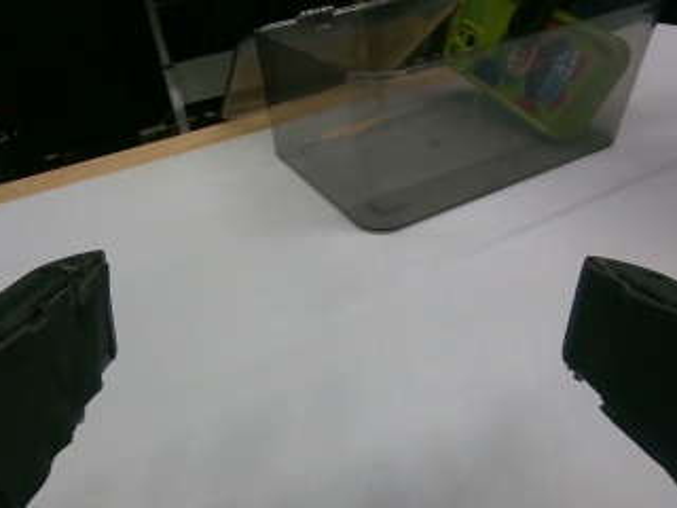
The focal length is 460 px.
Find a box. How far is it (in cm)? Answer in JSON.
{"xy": [436, 98], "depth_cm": 24.9}
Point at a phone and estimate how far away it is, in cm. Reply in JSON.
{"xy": [546, 62], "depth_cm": 26.9}
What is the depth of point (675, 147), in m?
0.330
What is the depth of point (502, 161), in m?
0.297
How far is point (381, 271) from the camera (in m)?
0.262
